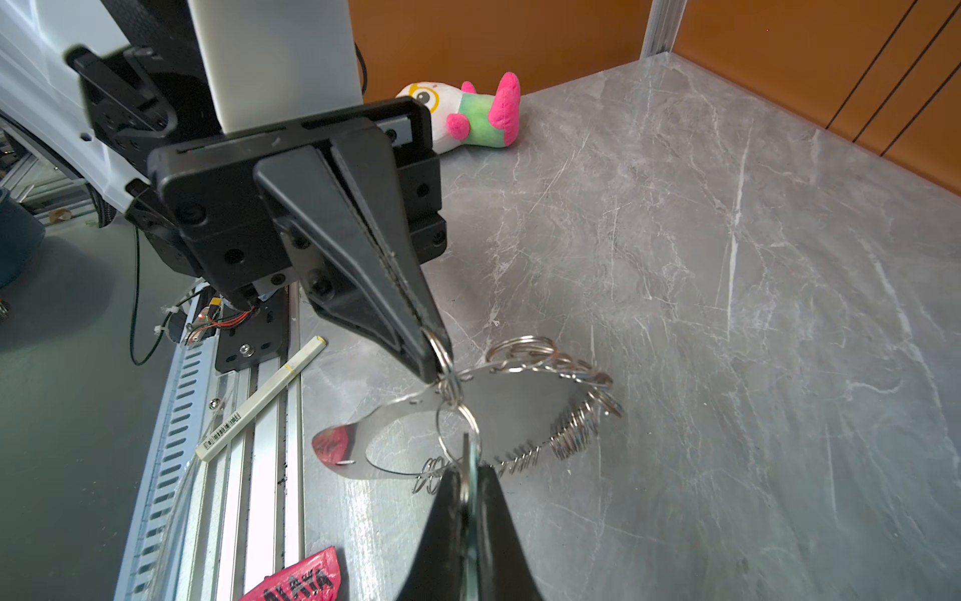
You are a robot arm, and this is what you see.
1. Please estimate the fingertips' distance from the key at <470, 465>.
2 cm
